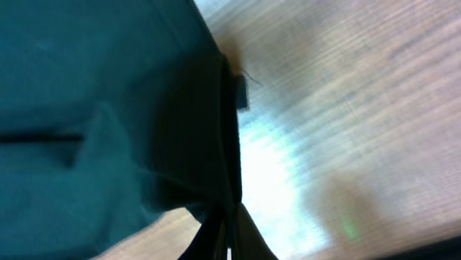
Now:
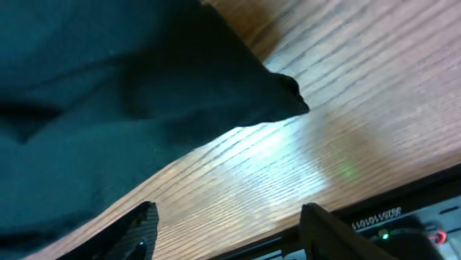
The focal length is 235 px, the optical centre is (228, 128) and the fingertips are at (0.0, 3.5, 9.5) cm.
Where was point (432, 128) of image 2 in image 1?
[431, 201]
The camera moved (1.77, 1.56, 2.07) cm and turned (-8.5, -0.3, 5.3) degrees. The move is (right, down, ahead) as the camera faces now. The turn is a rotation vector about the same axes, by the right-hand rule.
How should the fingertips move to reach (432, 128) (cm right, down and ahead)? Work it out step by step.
In image 1: (431, 201)
Lens distortion: small
Corrected for the turn = (431, 201) rotated by (8.5, 0.3, -5.3) degrees = (432, 146)
Disparity in y = 146 − 128 = 18 px
Pixels from centre = 146 − 128 = 18 px
Depth = (focal length × move down − pixels from centre × move ahead) / disparity = (235 × 1.56 − 18 × 2.07) / 18 = (366.6 − 37.26) / 18 = 329.34 / 18 = 18.3 cm
Right of the camera ≈ 16.2 cm
Down from the camera ≈ 0.0 cm
Offset = (right, down, depth) − fingertips = (16.2, 0.0, 18.3) − (0.0, 3.5, 9.5) = (16.2, -3.5, 8.8) cm
Between the fingers? no
